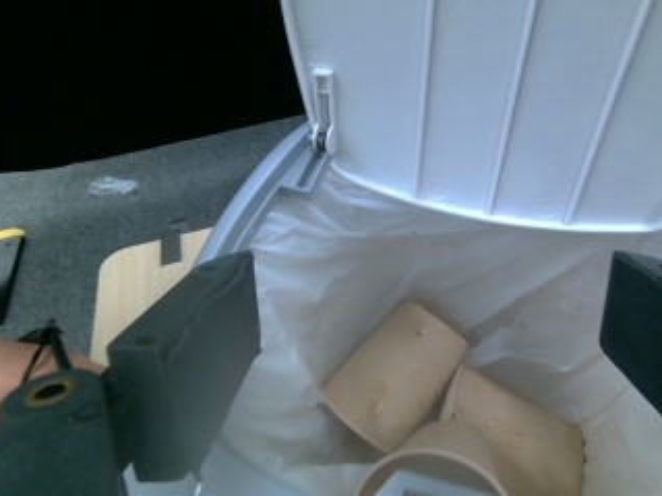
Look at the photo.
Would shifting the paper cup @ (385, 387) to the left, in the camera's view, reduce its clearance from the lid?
no
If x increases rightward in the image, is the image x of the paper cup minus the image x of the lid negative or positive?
negative
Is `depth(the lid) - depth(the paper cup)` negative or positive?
negative
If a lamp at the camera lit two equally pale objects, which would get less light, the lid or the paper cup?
the paper cup
